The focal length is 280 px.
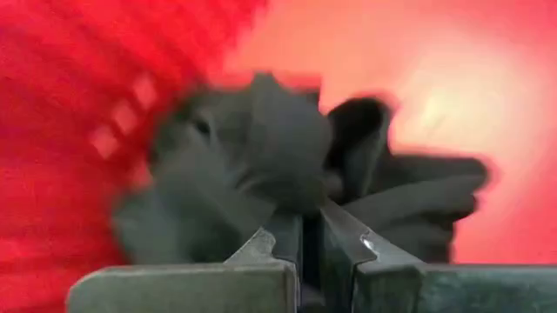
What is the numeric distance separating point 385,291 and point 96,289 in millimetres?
42

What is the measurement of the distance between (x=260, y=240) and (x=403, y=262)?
32 millimetres

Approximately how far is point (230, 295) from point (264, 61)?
0.302 meters

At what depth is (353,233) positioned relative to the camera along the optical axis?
7.2 centimetres

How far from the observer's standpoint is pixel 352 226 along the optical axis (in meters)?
0.076

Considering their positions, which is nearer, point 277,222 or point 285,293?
point 285,293

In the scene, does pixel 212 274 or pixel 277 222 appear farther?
pixel 277 222

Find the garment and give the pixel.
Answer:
(252, 165)

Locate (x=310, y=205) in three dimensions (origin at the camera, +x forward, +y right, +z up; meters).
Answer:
(0.094, 0.010, -0.015)

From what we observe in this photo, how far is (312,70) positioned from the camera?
0.295 meters

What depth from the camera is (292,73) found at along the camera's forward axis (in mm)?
300

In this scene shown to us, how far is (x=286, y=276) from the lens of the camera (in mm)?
35

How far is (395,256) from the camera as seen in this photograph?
0.060 metres

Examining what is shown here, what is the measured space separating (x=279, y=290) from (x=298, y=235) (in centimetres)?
3.7

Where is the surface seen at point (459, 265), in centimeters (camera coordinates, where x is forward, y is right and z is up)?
(3.6, 2.3, -1.4)

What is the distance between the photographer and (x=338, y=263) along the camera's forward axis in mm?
69

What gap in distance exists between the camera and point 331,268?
75mm
